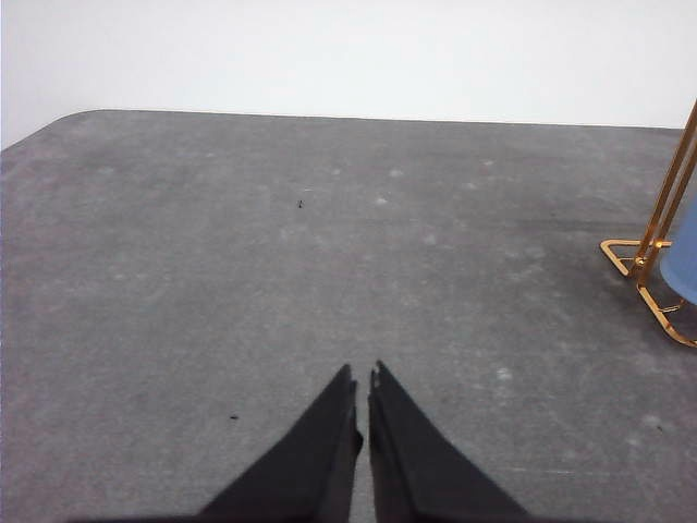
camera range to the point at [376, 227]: 43.6 cm.
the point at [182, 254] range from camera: 38.7 cm.
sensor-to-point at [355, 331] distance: 31.5 cm.
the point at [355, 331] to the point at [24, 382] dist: 18.7 cm.
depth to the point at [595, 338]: 31.7 cm.
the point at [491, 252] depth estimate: 40.4 cm.
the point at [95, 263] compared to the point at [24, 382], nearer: The point at [24, 382].
